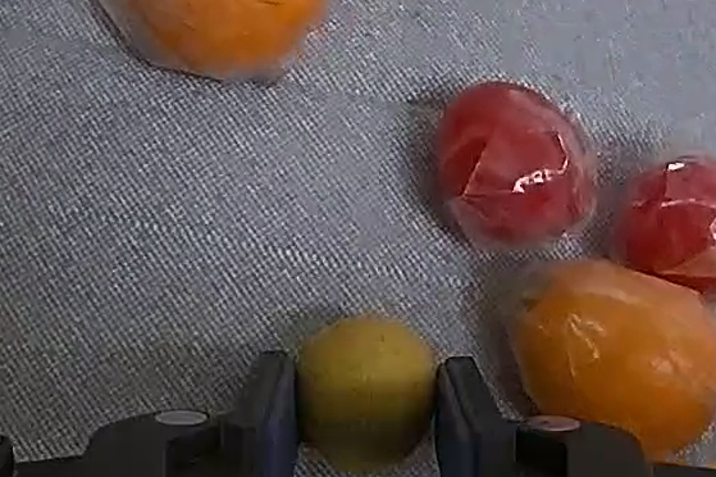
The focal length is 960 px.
1. Does a band rising from the image's bottom edge touch the red plastic-wrapped fruit at (516, 180) before it touches the orange at (609, 343)?
no
2. Which of the red plastic-wrapped fruit at (516, 180) or the orange at (609, 343) would a wiper moving downward from the image's top border reach sooner?
the red plastic-wrapped fruit
3. Which way does the orange at (609, 343) travel if it's shoved inward, toward the photo's middle, left or right?
left
